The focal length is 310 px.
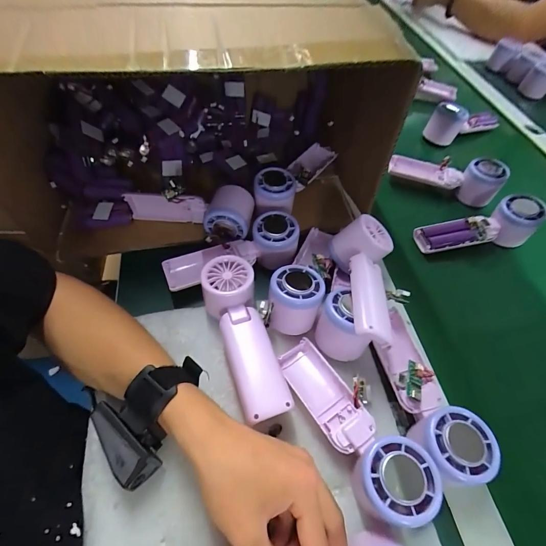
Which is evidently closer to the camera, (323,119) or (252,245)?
(252,245)

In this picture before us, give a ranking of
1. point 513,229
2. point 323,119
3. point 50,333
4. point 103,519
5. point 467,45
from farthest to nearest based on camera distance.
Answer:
1. point 467,45
2. point 323,119
3. point 513,229
4. point 50,333
5. point 103,519

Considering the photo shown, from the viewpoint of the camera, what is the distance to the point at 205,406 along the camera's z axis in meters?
0.250

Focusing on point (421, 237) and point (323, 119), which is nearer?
point (421, 237)

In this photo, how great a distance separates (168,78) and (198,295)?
32.1 cm

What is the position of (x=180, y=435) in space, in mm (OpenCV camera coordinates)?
(-68, 120, 230)

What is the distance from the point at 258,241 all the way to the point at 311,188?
0.172 m

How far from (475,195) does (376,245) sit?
247 mm

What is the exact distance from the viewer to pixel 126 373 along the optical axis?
0.861ft

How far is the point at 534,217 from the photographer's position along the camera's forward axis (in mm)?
408

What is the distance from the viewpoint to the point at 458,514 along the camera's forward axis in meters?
0.275

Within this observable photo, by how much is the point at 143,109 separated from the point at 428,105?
0.545 m

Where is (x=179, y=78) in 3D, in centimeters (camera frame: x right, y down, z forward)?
(-13.6, -28.2, 45.4)

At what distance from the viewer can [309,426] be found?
0.295 metres

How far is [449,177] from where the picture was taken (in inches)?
19.62

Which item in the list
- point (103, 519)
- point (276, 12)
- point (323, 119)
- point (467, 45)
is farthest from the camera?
point (467, 45)

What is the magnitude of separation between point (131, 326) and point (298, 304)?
16.2 cm

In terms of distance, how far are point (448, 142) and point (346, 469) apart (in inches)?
22.97

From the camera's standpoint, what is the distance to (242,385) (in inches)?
10.82

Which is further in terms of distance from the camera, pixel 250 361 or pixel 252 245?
pixel 252 245

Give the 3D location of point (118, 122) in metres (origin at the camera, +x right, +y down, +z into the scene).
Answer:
(-0.214, -0.208, 0.433)

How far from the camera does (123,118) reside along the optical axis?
434 mm

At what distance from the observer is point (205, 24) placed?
0.352 meters
